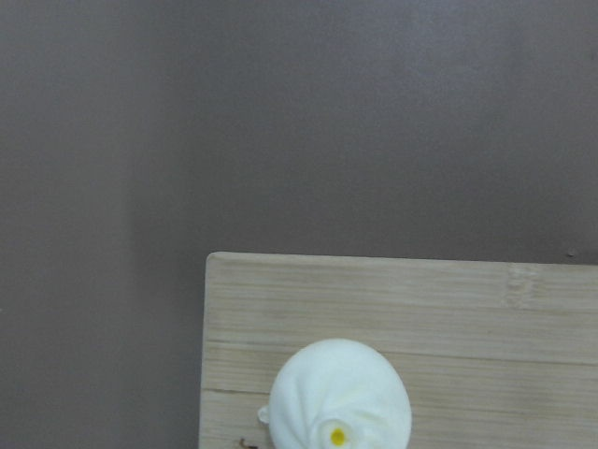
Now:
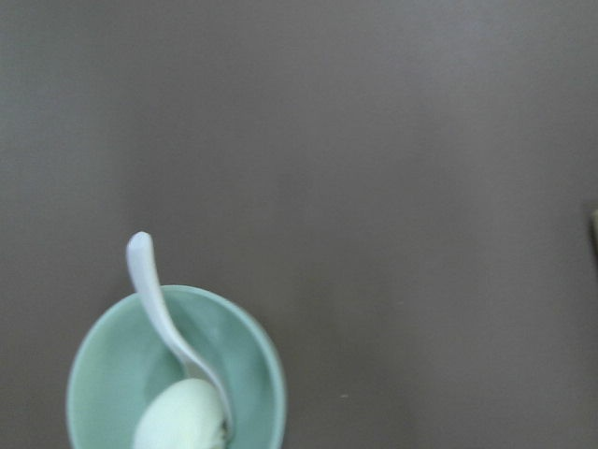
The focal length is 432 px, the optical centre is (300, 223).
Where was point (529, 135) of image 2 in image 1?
[184, 143]
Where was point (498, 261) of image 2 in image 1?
[116, 282]
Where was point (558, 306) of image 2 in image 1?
[163, 346]
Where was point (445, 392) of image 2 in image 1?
[28, 414]
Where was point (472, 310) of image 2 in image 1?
[76, 331]
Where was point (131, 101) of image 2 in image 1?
out of view
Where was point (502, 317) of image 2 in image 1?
[104, 346]
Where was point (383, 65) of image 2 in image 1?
[51, 17]
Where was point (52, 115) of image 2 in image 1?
out of view
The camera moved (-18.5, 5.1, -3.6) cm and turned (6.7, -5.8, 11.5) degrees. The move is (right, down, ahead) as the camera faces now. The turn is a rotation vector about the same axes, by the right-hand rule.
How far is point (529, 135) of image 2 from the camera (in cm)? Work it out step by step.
Match in image 1: (184, 143)
Lens distortion: small
Without the rotation = (184, 143) rotated by (-6.7, 5.8, -11.5) degrees = (223, 215)
Parallax in x = 223 − 529 = -306 px
Pixels from centre = 223 − 300 = -77 px
Depth = (focal length × move right − pixels from centre × move ahead) / parallax = (432 × (-18.5) − (-77) × (-3.6)) / (-306) = (-7992 − 277.2) / (-306) = -8269.2 / (-306) = 27.0 cm
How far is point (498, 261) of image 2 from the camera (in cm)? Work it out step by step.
Match in image 1: (116, 282)
Lens distortion: small
Without the rotation = (116, 282) rotated by (-6.7, 5.8, -11.5) degrees = (181, 362)
Parallax in x = 181 − 498 = -317 px
Pixels from centre = 181 − 300 = -119 px
Depth = (focal length × move right − pixels from centre × move ahead) / parallax = (432 × (-18.5) − (-119) × (-3.6)) / (-317) = (-7992 − 428.4) / (-317) = -8420.4 / (-317) = 26.6 cm
